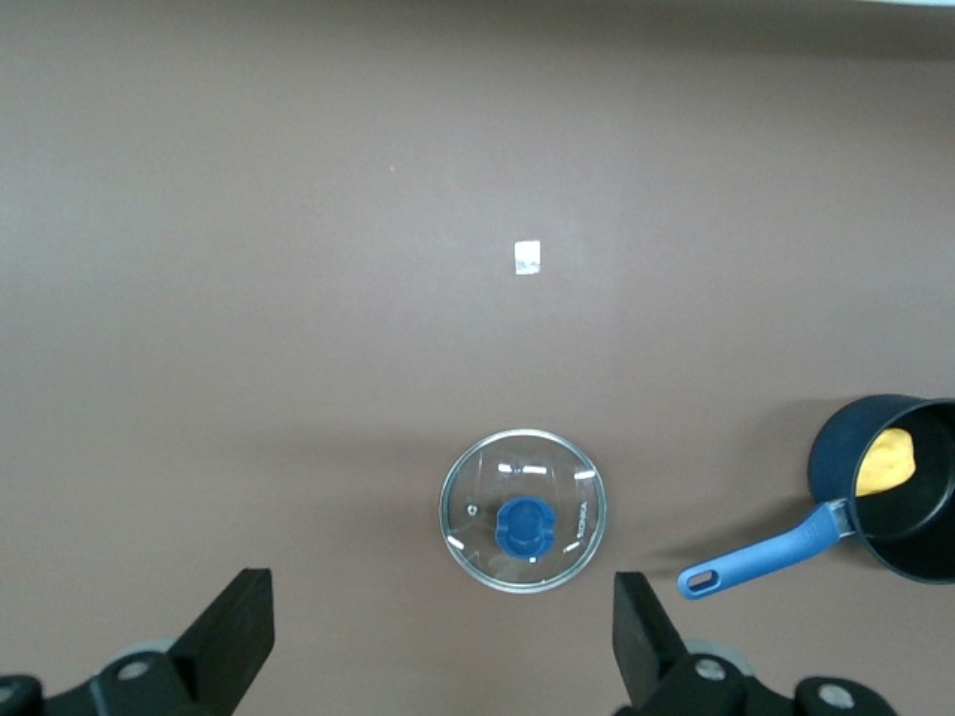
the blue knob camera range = 54.9 cm
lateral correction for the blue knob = right
